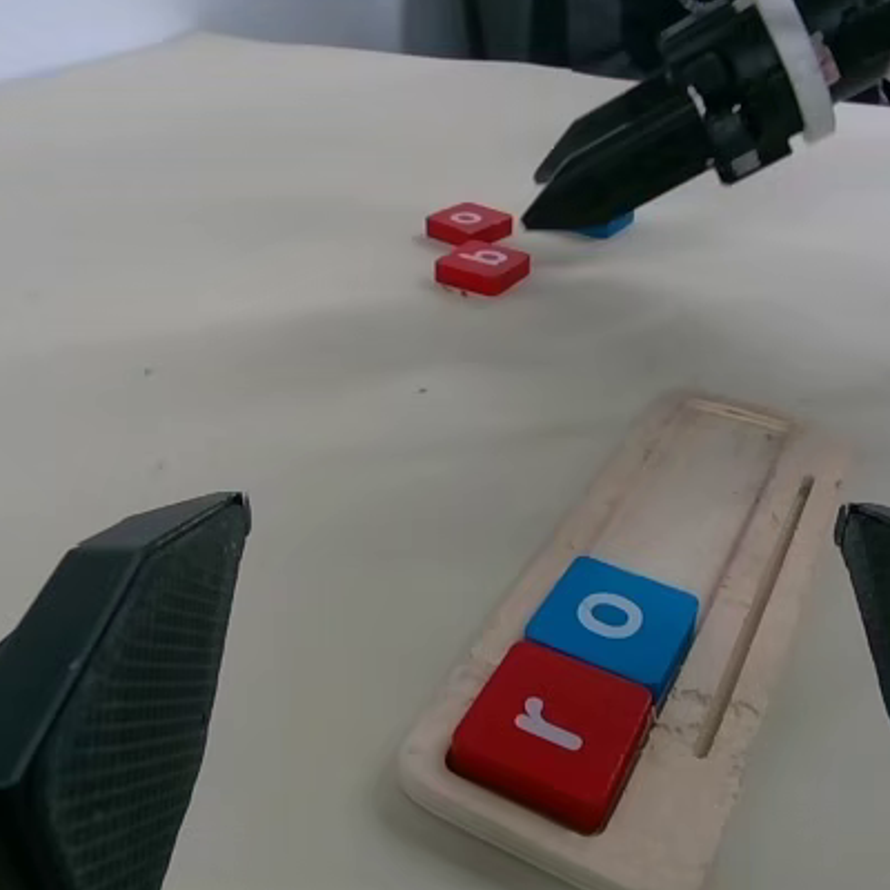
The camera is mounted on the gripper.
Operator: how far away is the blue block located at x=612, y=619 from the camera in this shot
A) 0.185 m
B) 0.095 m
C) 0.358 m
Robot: A
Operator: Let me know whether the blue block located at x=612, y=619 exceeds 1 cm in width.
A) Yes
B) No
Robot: A
